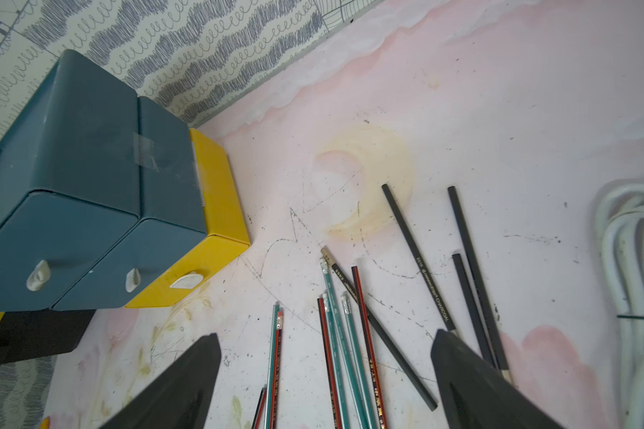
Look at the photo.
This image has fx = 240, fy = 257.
The gripper's remaining advance to be level with the black pencil @ (442, 309) is ten centimetres.
The side-to-side move that centers the gripper on the black pencil @ (442, 309) is eleven centimetres right.
